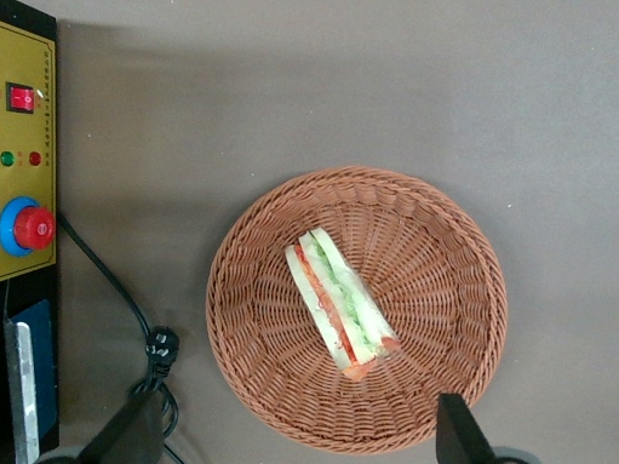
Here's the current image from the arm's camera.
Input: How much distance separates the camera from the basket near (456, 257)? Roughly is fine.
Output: Approximately 18 inches.
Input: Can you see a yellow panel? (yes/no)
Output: Yes
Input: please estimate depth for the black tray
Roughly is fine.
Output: I can't spot any black tray.
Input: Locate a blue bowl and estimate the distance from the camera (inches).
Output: I can't answer that: there isn't a blue bowl in the photo.
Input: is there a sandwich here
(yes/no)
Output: Yes
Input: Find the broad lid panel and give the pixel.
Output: I can't find the broad lid panel in this picture.
